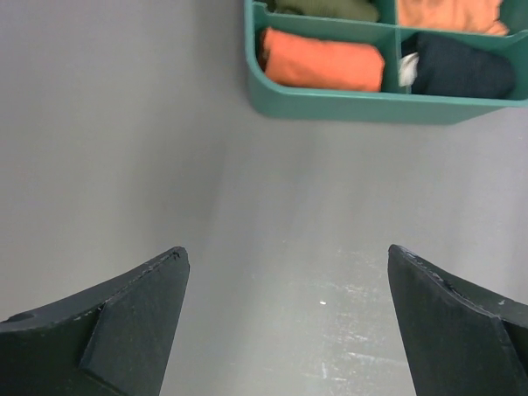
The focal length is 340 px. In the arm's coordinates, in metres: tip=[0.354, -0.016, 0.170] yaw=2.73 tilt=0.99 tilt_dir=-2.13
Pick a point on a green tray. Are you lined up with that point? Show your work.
Green tray: at (525, 47)
Going straight down, the gripper lands at: (250, 249)
Error right in the image ~ 0.216 m
Error up in the image ~ 0.165 m
Image right, in the arm's axes = (cos(yaw), sin(yaw)) = (cos(2.73), sin(2.73)) = (-0.916, 0.400)
Image up, in the arm's axes = (-sin(yaw), cos(yaw)) = (-0.400, -0.916)
Move = error right * image right + error up * image up = 0.216 * (-0.916, 0.400) + 0.165 * (-0.400, -0.916) = (-0.264, -0.065) m
New position = tip + move = (0.354, -0.016) + (-0.264, -0.065) = (0.090, -0.081) m
Distance to move = sqrt((-0.264)**2 + (-0.065)**2) = 0.272 m
Lined up (within 0.02 m)? 0.272 >= 0.02, so no
